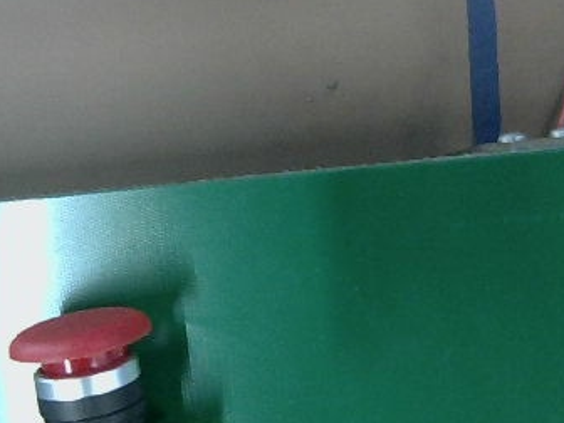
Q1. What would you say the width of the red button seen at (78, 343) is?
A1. 1.7 cm

